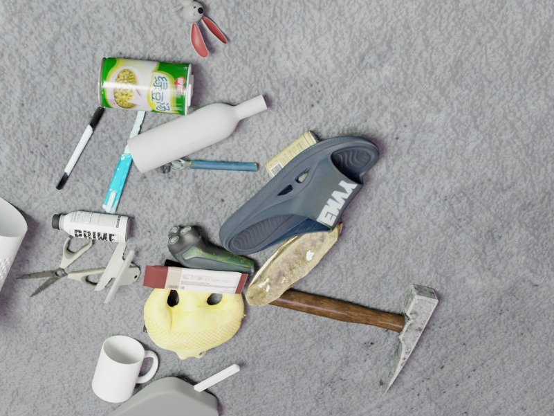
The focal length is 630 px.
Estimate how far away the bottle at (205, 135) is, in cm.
88.2
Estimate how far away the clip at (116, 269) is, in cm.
102.0
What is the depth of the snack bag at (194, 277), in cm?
98.8
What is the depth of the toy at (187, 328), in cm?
104.6
